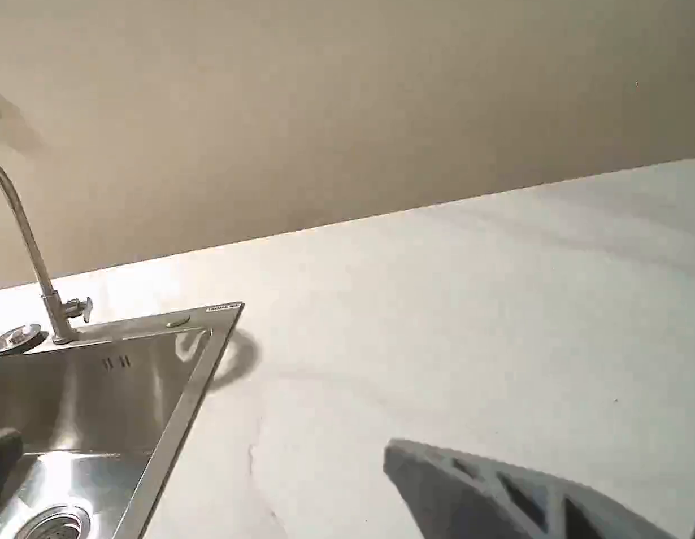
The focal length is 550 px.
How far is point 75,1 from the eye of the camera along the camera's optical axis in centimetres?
103.9

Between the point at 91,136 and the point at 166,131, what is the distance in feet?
0.588

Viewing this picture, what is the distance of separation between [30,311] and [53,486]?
452mm

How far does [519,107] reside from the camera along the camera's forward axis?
46.08 inches

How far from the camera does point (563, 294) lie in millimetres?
620

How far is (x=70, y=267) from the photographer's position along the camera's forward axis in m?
1.270

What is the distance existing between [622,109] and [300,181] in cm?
66.4

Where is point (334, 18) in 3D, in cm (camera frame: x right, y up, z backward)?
(-1.2, 49.3, -109.1)

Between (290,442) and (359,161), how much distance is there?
32.67 inches

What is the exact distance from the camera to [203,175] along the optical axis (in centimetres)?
119.6

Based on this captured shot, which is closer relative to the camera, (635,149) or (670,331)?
(670,331)

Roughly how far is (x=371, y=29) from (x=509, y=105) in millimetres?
316

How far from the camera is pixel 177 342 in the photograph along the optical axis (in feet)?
2.201

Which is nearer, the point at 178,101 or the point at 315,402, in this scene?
the point at 315,402

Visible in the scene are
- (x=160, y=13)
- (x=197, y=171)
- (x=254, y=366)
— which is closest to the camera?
(x=254, y=366)

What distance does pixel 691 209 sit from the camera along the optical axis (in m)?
0.755

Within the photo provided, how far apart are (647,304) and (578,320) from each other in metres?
0.071

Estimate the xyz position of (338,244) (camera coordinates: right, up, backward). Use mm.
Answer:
(-6, 40, -879)

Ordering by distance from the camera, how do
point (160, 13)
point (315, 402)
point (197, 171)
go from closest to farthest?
1. point (315, 402)
2. point (160, 13)
3. point (197, 171)

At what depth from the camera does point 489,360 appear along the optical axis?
53.3 centimetres

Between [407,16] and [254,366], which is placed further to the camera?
[407,16]

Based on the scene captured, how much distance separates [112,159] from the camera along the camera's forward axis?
117.2cm

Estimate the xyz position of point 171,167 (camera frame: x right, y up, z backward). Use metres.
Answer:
(-0.375, 0.233, -1.186)
